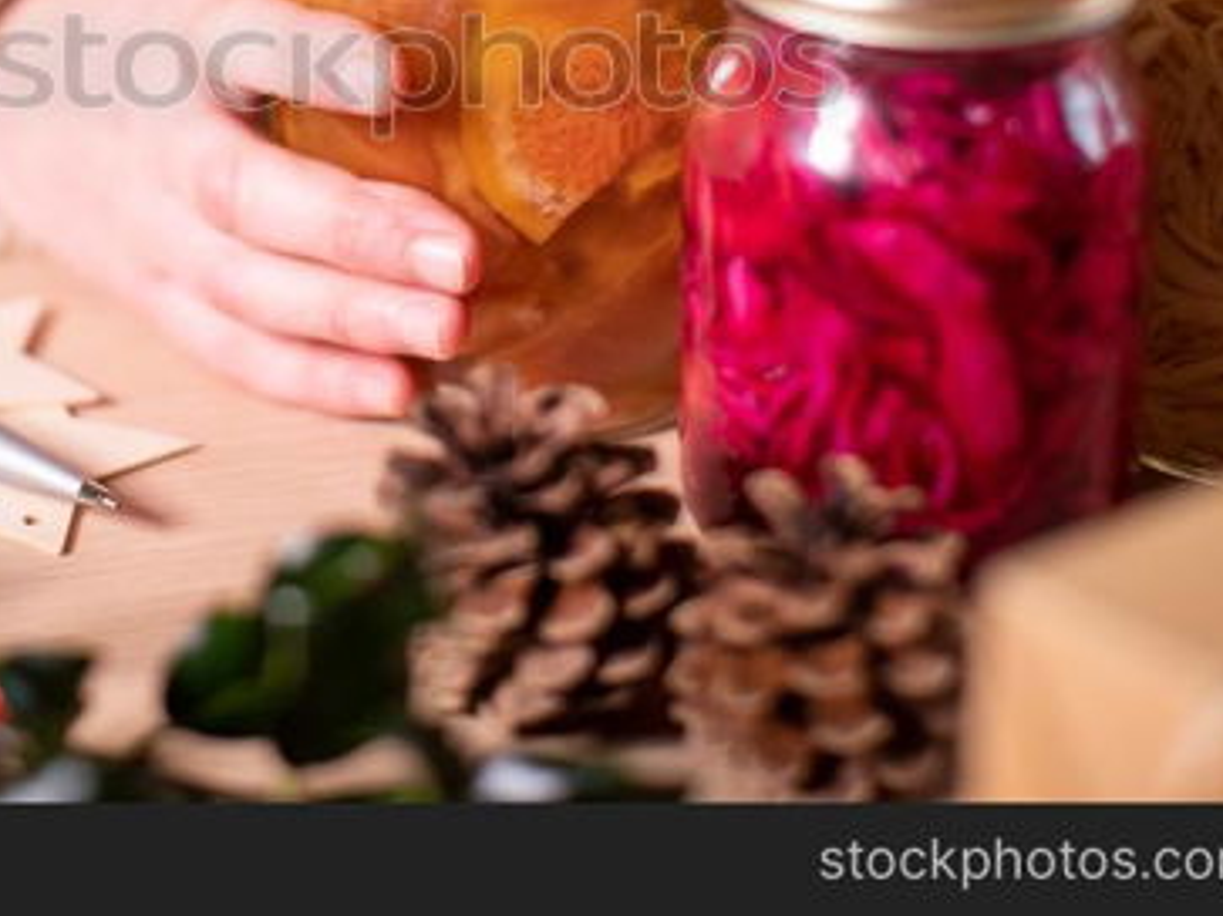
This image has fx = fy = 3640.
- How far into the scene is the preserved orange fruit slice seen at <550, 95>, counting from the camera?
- Approx. 623mm.
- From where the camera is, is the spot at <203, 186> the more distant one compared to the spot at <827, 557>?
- Yes.
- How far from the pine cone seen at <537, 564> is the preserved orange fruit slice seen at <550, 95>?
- Approx. 95mm.
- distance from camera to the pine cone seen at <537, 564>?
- Approx. 562mm.
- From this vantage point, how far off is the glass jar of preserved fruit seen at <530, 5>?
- Approx. 621mm.
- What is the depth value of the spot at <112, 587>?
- Approx. 612mm.
